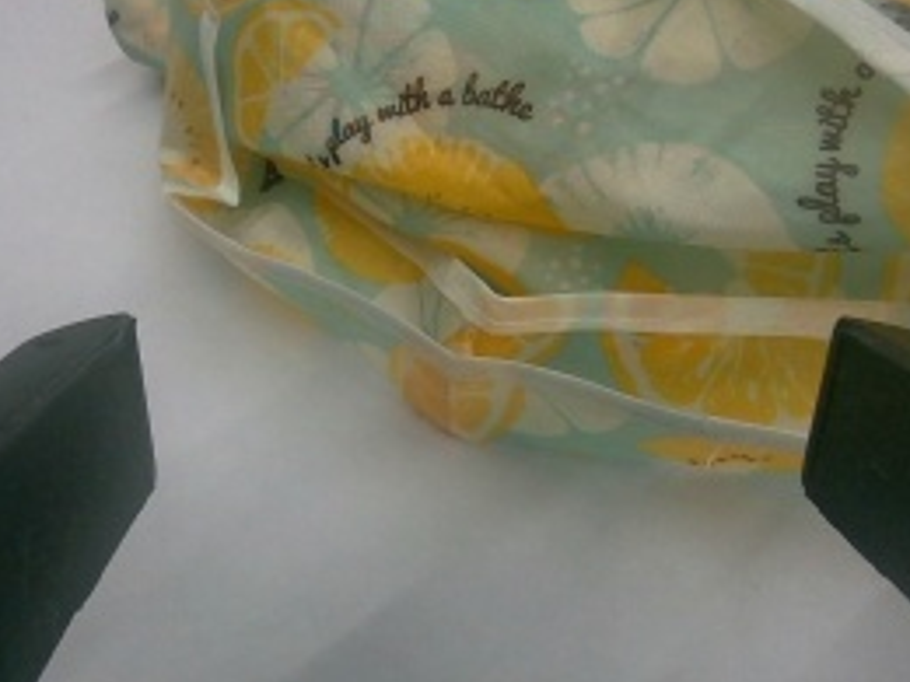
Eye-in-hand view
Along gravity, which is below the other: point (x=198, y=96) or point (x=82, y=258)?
point (x=82, y=258)
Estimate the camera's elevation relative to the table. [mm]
126
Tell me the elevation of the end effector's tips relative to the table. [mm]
34
